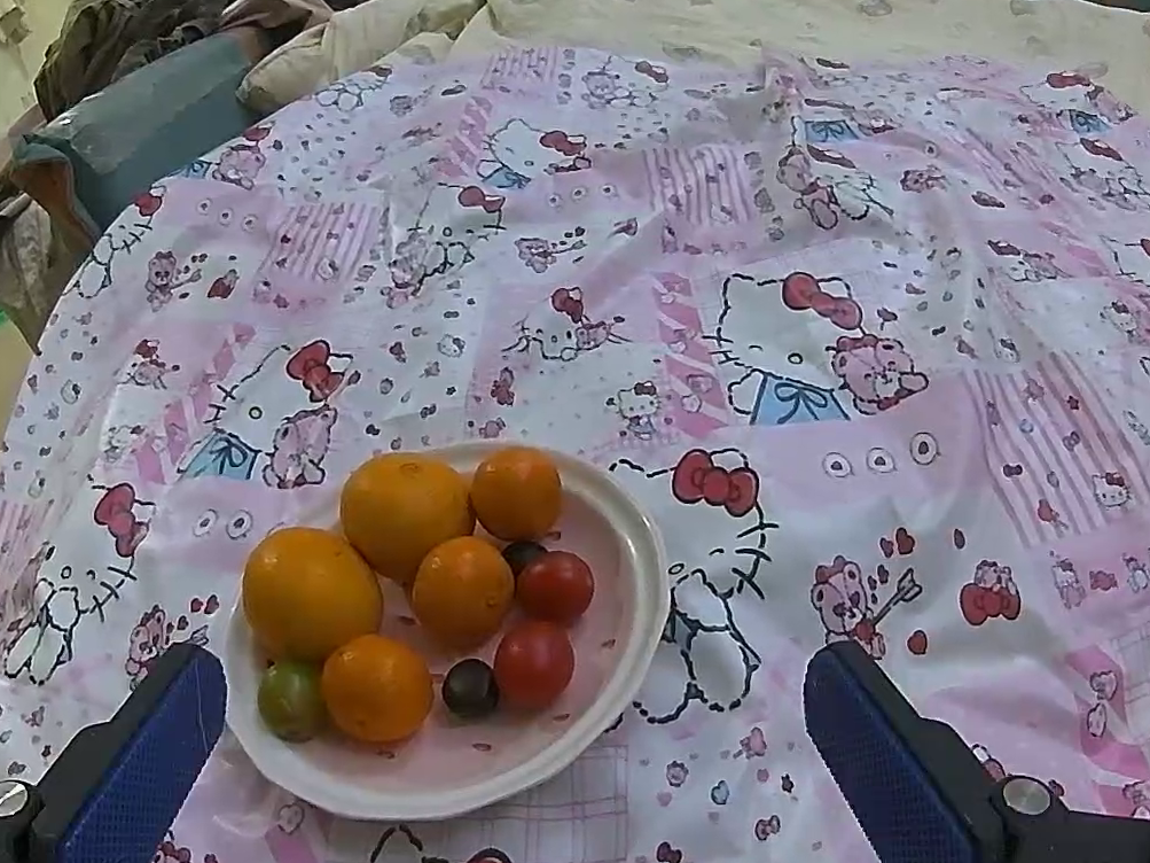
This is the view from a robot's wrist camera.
Which of these is closer to the viewer: the red tomato at column 532, row 666 or the patterned bedsheet at column 946, row 371?
The red tomato

Work out how far the plate at column 450, row 769 is from the camera's viewpoint. Roughly is fine.
25 cm

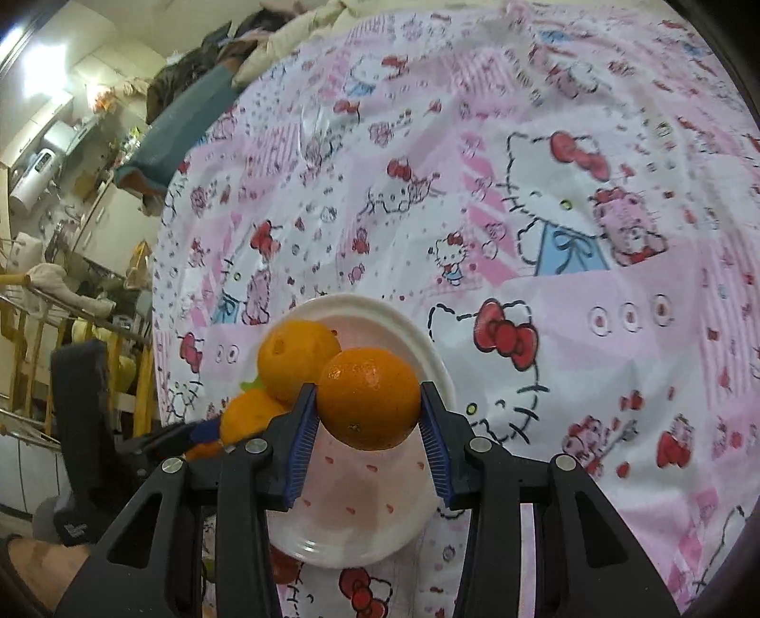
Which of these is closer to the viewer: the plate at column 362, row 505 or the orange at column 368, row 391?
The orange

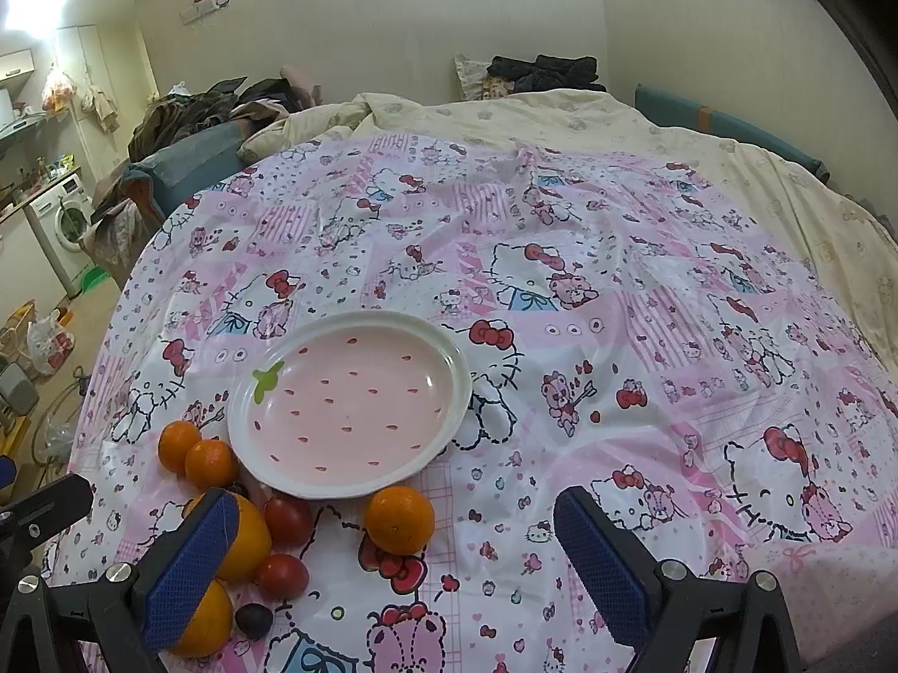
Which of these is closer to the viewer: the orange at column 400, row 513 or the pink cartoon-print sheet at column 654, row 357?
The orange

